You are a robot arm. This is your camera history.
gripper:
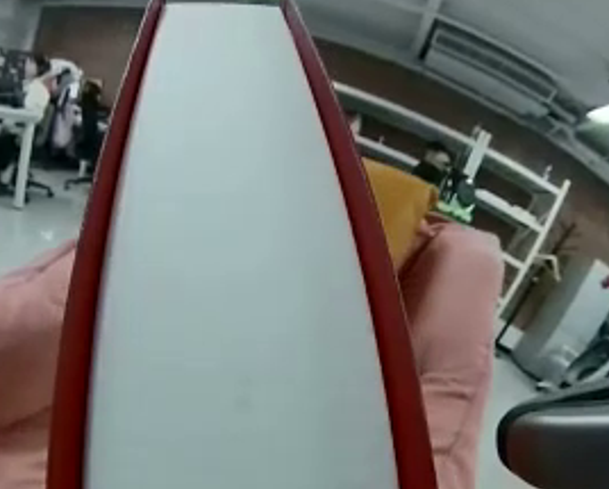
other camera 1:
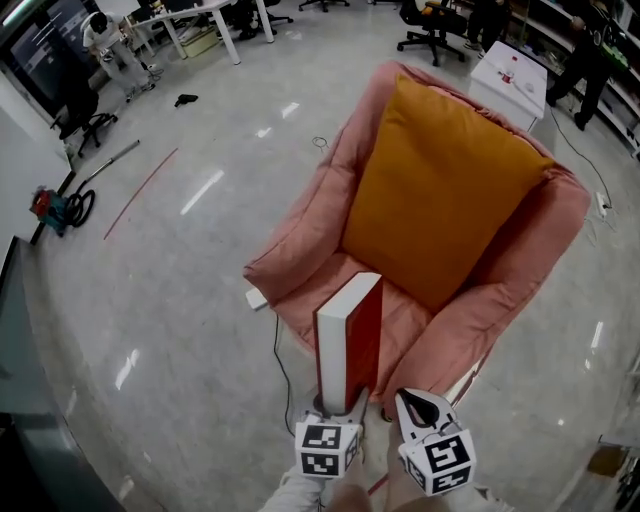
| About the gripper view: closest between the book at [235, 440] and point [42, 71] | book at [235, 440] |
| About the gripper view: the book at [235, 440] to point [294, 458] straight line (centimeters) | 1.4 |
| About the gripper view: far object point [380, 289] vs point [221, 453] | point [380, 289] |
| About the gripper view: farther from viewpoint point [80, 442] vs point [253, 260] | point [253, 260] |
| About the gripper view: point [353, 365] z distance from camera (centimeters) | 8.0 |
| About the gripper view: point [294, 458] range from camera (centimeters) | 6.5 |
